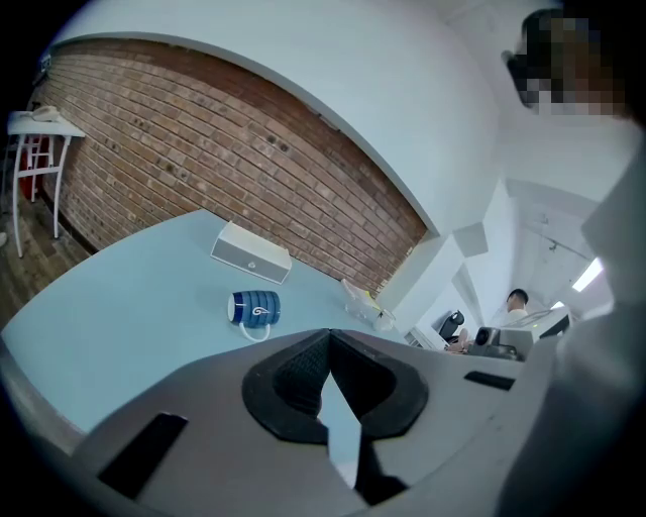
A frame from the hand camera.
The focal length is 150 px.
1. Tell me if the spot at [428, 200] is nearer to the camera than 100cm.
yes
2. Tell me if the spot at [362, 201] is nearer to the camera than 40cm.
no
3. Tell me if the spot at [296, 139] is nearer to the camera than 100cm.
yes
